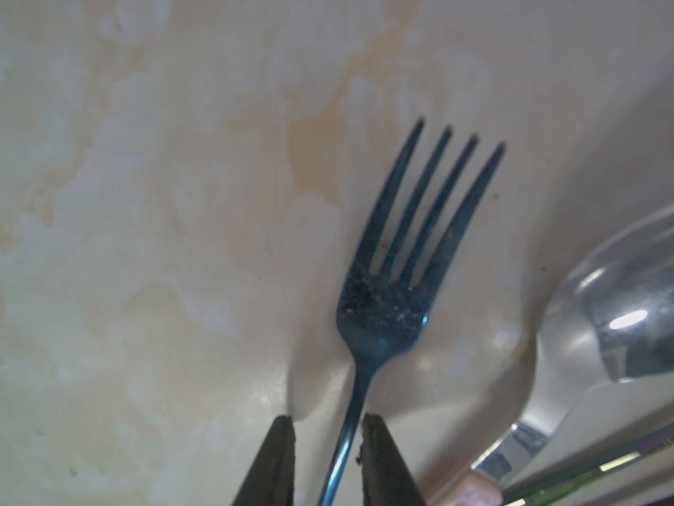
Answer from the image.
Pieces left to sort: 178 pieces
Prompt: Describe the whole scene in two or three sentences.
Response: A dark bluish fork with four tines lies on a pale surface with tan, marble-like patches. To its right are a shiny silver spoon and part of a thin, shiny, multicoloured object. The two dark tips of a gripper reach in from the bottom edge, on either side of the fork's handle.

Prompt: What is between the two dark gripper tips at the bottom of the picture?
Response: The fork's handle

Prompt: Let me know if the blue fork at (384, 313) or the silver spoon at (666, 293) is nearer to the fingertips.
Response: The blue fork

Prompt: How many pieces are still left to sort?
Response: There are 178 pieces left to sort.

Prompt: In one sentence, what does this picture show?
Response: It shows a close view of a dark bluish fork and a silver spoon on a pale, mottled surface, with gripper tips at the bottom.

